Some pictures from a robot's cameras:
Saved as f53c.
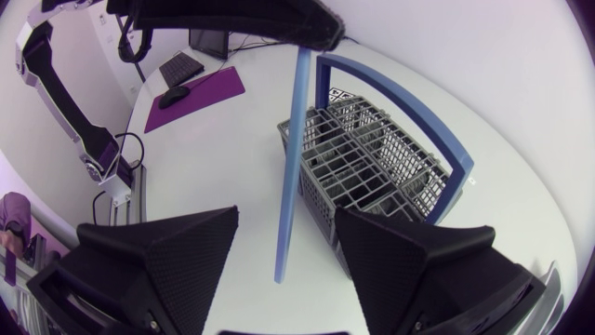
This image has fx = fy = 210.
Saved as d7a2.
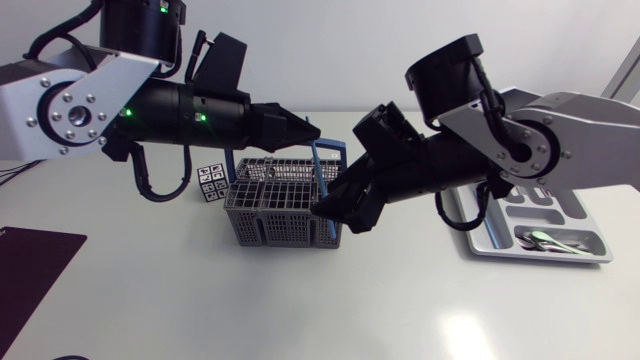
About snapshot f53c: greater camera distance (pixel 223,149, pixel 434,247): pixel 223,149
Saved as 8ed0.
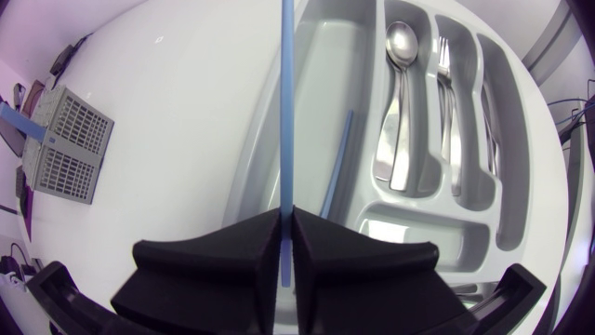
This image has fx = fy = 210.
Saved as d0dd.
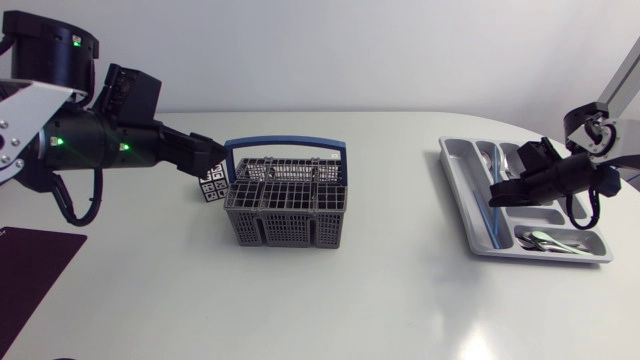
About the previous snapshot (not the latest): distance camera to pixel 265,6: 27.8 centimeters
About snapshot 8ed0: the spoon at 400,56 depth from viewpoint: 19.6 centimeters
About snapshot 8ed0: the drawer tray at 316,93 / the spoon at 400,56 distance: 11.0 centimeters
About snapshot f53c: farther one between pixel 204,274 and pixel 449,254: pixel 204,274
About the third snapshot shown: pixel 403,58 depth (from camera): 19.6 centimeters
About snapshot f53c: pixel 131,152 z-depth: 49.5 centimeters
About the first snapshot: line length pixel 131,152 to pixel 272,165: 44.1 centimeters
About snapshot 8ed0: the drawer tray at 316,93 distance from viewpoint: 20.9 centimeters
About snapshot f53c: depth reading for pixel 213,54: 87.3 centimeters
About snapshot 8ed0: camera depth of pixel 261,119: 15.3 centimeters
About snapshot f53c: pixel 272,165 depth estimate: 40.1 centimeters
